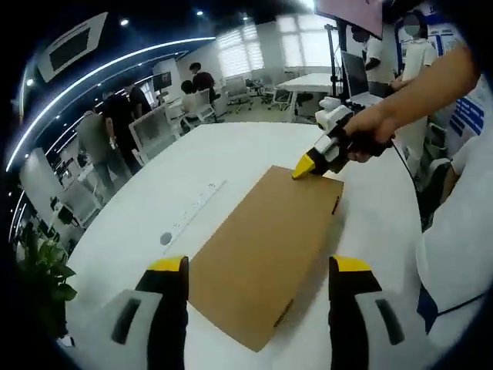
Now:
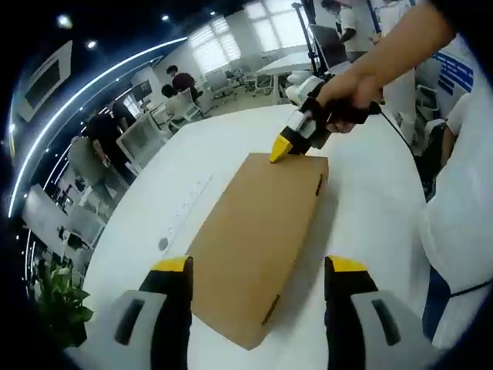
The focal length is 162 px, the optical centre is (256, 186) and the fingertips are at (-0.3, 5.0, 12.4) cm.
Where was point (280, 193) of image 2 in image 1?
[301, 208]
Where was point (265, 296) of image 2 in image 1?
[278, 300]
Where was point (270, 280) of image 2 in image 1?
[282, 287]
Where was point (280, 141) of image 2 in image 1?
[305, 160]
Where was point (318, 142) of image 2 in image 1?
[336, 167]
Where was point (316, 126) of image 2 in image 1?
[339, 152]
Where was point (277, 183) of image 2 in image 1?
[296, 198]
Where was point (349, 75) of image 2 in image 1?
[375, 110]
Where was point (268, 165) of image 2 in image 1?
[289, 180]
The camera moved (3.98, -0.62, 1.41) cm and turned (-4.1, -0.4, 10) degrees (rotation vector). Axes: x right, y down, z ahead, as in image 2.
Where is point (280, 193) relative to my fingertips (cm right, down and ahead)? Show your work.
In image 1: (301, 208)
Lens distortion: small
Corrected for the turn = (301, 208) rotated by (4.1, 0.4, -10) degrees = (304, 188)
Parallax in x = 304 − 280 = 24 px
Pixels from centre = 304 − 256 = 48 px
Depth = (focal length × move right − pixels from centre × move ahead) ÷ parallax = (162 × 3.98 − 48 × 1.41) ÷ 24 = (644.76 − 67.68) ÷ 24 = 577.08 ÷ 24 = 24.0 cm
Right of the camera ≈ 3.7 cm
Down from the camera ≈ 1.1 cm
Offset = (right, down, depth) − fingertips = (3.7, 1.1, 24.0) − (-0.3, 5.0, 12.4) = (4.0, -3.9, 11.6) cm
Is that point where the fingertips would close? no
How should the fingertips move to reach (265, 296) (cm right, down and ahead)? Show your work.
In image 1: (278, 300)
Lens distortion: too large to triangulate
Depth ≈ 14.6 cm
Right of the camera ≈ 1.0 cm
Down from the camera ≈ 11.9 cm
Offset = (right, down, depth) − fingertips = (1.0, 11.9, 14.6) − (-0.3, 5.0, 12.4) = (1.3, 6.9, 2.2) cm
Is that point where the fingertips would close? no
